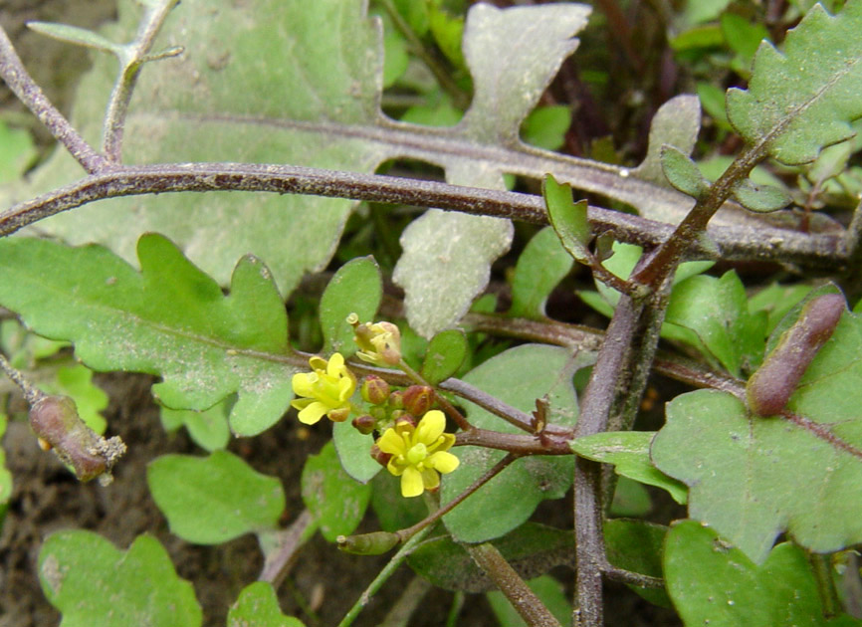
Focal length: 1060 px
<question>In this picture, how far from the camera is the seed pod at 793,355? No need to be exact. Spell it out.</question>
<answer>sixty-eight millimetres</answer>
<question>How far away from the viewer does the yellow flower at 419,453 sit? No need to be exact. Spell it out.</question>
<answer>sixty-three millimetres</answer>
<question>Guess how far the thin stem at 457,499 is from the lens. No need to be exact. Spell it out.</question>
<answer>sixty-nine millimetres</answer>
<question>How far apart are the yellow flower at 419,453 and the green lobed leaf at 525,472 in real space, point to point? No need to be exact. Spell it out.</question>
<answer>thirteen millimetres</answer>
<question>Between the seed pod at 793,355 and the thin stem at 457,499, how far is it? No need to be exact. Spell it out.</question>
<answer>twenty-four millimetres</answer>
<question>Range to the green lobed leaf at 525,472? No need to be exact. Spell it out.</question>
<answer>seventy-three millimetres</answer>
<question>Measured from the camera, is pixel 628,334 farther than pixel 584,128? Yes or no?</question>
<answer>no</answer>
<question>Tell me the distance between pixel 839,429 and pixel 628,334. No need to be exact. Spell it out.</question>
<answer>fifteen millimetres</answer>
